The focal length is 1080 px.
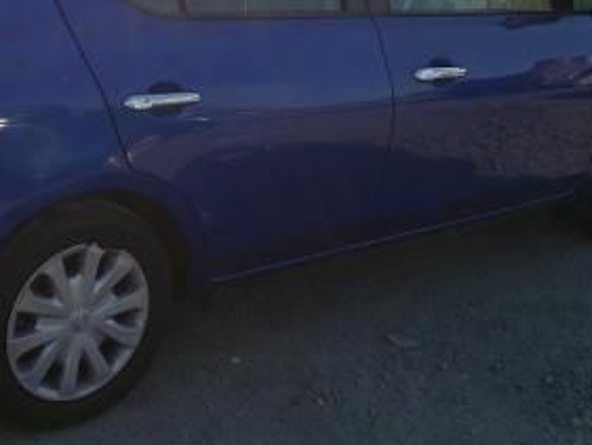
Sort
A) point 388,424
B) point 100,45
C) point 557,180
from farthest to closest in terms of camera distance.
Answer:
point 557,180
point 388,424
point 100,45

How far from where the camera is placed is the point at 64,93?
8.97 ft

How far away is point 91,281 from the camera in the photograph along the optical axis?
9.85 feet

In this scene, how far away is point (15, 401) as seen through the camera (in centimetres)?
296

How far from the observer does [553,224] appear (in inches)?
199

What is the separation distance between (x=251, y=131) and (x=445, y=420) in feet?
3.46

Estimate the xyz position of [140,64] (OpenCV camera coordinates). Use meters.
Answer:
(-0.42, -0.43, 2.89)

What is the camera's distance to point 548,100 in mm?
4106

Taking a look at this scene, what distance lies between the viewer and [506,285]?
439 centimetres

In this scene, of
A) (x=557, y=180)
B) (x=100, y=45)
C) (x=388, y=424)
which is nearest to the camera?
(x=100, y=45)

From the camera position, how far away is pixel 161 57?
2.94 meters

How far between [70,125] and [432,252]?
7.39 ft

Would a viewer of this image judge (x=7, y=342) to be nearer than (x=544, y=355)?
Yes

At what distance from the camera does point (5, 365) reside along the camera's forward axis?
9.50 ft

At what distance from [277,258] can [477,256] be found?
1410 mm

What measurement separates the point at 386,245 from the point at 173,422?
3.38 feet

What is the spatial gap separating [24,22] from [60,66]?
0.15 m

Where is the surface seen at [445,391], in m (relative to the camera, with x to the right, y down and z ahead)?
(0.46, 0.53, 3.58)

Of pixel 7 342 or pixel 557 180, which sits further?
pixel 557 180

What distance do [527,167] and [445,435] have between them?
126cm

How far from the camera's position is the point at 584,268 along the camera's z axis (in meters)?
4.61

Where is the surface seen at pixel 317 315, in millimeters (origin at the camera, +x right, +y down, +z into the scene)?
(71, 331, 4002)
